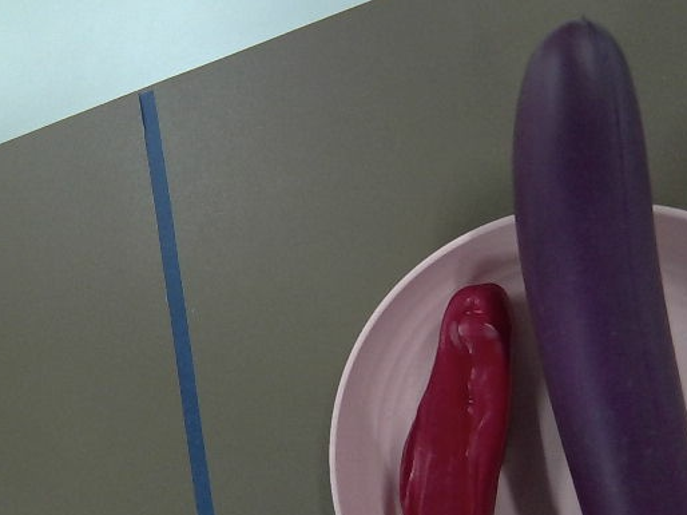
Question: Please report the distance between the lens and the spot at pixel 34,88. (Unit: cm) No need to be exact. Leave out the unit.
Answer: 50

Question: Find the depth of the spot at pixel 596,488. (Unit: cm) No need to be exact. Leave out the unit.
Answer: 20

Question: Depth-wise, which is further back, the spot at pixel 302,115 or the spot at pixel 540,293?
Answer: spot at pixel 302,115

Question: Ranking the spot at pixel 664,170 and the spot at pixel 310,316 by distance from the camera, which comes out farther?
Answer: spot at pixel 310,316

